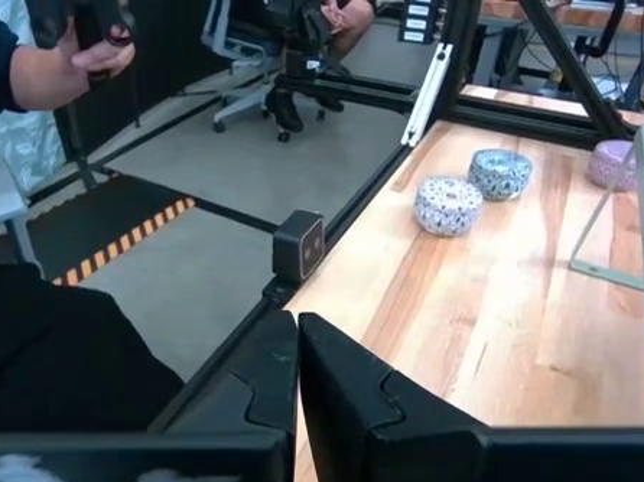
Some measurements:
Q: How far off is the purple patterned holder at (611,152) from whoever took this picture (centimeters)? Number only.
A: 53.0
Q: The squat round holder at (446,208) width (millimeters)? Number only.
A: 59
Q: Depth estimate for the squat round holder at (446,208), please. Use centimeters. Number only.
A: 44.4
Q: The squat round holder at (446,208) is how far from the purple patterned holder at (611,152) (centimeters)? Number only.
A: 25.2
